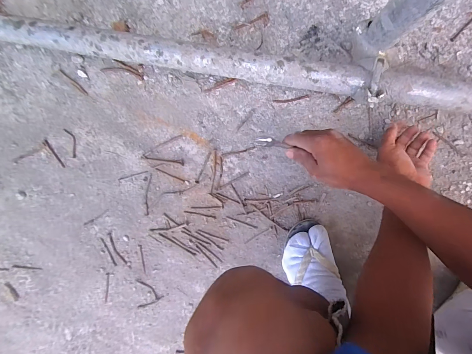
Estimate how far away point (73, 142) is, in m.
0.576
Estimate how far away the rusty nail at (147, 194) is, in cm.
57.3
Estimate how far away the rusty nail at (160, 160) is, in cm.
55.9
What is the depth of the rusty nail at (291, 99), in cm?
51.7
